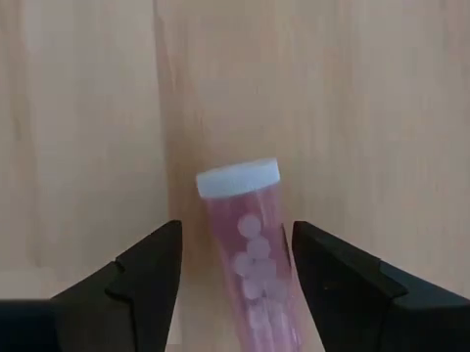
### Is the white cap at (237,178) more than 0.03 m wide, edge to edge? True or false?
false

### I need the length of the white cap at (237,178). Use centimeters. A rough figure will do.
Probably 3 cm.

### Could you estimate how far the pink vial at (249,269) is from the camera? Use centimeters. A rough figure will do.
Somewhere near 11 cm.

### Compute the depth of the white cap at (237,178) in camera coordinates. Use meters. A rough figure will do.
Looks like 0.11 m.

